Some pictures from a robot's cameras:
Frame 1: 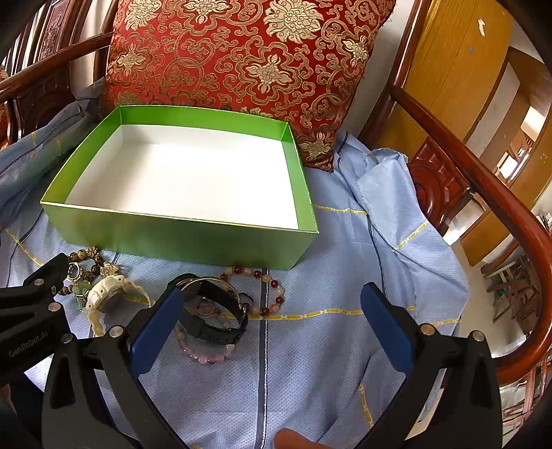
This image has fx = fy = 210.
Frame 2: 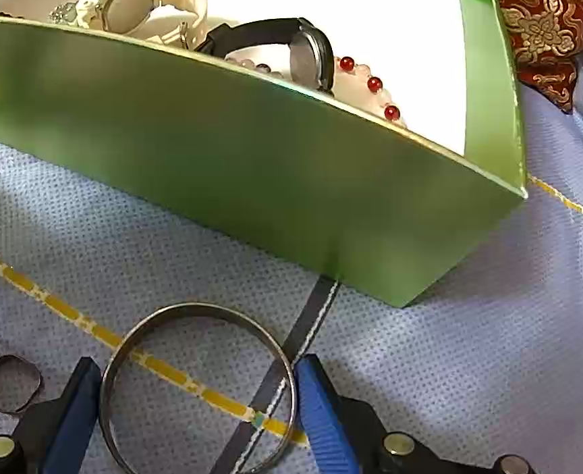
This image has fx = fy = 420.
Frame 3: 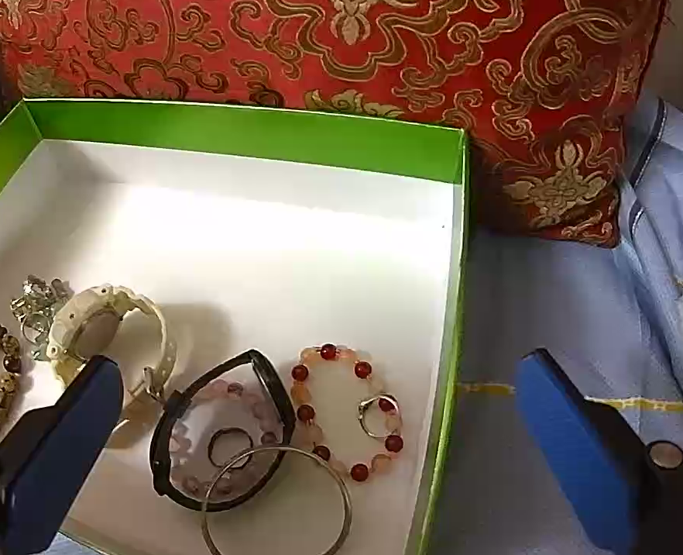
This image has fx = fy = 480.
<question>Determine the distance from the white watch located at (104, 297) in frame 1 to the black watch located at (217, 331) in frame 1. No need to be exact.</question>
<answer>about 10 cm</answer>
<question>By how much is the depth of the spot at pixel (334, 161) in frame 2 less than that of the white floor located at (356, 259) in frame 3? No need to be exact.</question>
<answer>16 cm</answer>
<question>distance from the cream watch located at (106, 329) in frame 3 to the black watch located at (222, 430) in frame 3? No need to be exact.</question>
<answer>about 8 cm</answer>
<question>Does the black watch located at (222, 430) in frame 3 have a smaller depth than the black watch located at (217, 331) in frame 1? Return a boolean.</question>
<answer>false</answer>
